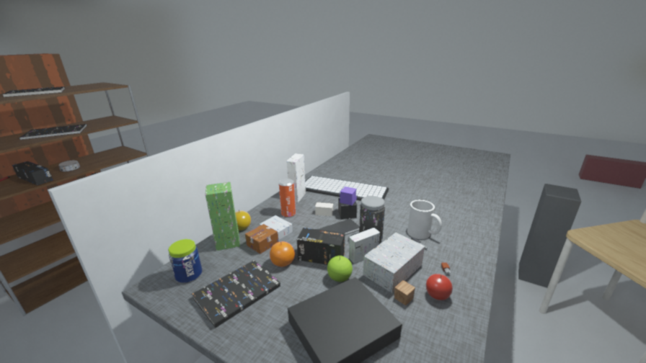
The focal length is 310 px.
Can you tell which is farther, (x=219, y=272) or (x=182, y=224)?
(x=182, y=224)

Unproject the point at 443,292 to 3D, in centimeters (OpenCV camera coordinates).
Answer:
(28.3, 26.1, 72.3)

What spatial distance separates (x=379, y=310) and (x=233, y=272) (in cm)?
40.3

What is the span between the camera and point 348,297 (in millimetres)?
711

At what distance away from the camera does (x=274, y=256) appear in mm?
842

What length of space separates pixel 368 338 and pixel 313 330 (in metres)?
0.111

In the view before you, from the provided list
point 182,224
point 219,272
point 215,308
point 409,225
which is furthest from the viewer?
point 182,224

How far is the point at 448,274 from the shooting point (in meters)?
0.827

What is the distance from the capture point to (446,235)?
993mm

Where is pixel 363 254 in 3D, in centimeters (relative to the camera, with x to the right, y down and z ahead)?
(11.7, 21.1, 88.5)

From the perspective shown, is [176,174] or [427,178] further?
[427,178]

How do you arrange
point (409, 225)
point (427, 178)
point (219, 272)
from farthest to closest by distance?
point (427, 178)
point (409, 225)
point (219, 272)

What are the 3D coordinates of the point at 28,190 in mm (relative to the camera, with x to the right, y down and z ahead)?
(-1381, 42, 1439)

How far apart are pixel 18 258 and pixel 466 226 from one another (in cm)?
216.6

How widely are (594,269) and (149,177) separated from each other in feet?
7.563

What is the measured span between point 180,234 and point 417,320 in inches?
32.92

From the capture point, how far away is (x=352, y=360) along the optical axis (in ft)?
1.947

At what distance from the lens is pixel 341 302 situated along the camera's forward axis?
0.696 m

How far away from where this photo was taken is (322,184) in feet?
4.308

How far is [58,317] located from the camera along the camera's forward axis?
4.978 feet

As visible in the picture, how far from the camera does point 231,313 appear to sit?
71.0 cm

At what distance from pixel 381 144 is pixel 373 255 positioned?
1134 millimetres
